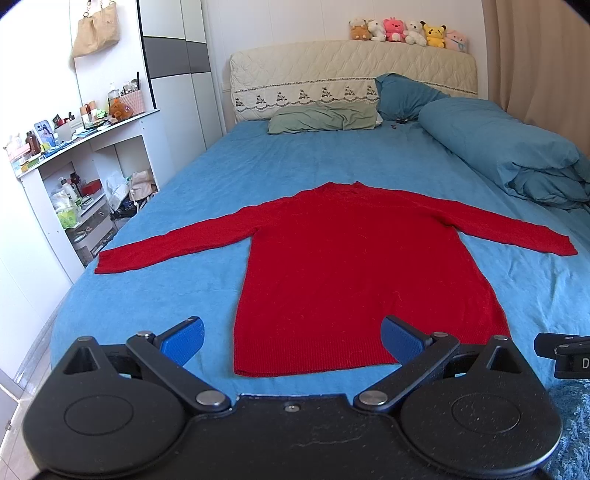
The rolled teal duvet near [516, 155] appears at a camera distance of 0.577 meters.
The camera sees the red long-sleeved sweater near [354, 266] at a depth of 0.445 meters.
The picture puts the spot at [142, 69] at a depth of 0.901 meters.
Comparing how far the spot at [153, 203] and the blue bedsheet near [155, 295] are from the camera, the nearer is the blue bedsheet near [155, 295].
